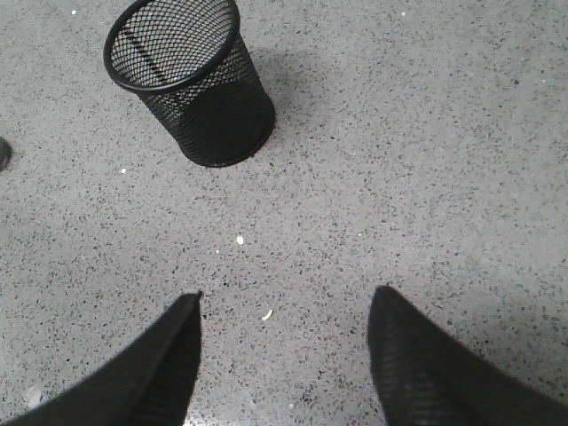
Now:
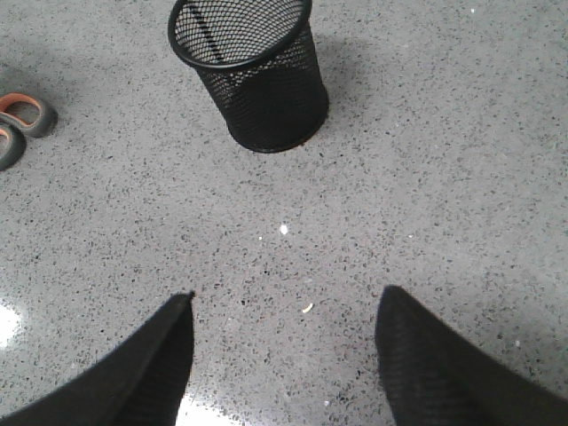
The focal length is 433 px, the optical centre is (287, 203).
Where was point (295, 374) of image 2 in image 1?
[259, 382]
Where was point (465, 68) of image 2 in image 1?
[400, 69]
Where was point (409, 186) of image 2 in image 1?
[356, 187]
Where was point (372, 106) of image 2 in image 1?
[316, 113]
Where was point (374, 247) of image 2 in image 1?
[327, 248]
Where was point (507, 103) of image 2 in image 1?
[440, 99]
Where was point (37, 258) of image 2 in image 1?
[0, 294]
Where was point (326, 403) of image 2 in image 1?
[290, 406]
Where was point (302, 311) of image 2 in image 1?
[262, 319]
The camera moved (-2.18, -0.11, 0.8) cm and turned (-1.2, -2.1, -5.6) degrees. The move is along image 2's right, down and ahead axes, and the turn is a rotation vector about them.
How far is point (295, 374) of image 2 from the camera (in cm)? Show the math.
Match in image 1: (259, 382)
Lens distortion: small
Corrected for the turn = (259, 382) rotated by (1.2, 2.1, 5.6) degrees = (258, 368)
Shift in x = 258 − 295 = -37 px
Pixels from centre = 258 − 287 = -29 px
Depth = (focal length × move right − pixels from centre × move ahead) / shift = (433 × (-2.18) − (-29) × 0.8) / (-37) = (-943.94 − (-23.2)) / (-37) = -920.74 / (-37) = 24.9 cm
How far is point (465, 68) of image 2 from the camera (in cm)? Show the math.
Match in image 1: (400, 69)
Lens distortion: small
Corrected for the turn = (400, 69) rotated by (1.2, 2.1, 5.6) degrees = (431, 70)
Shift in x = 431 − 465 = -34 px
Pixels from centre = 431 − 287 = 144 px
Depth = (focal length × move right − pixels from centre × move ahead) / shift = (433 × (-2.18) − 144 × 0.8) / (-34) = (-943.94 − 115.2) / (-34) = -1059.14 / (-34) = 31.2 cm
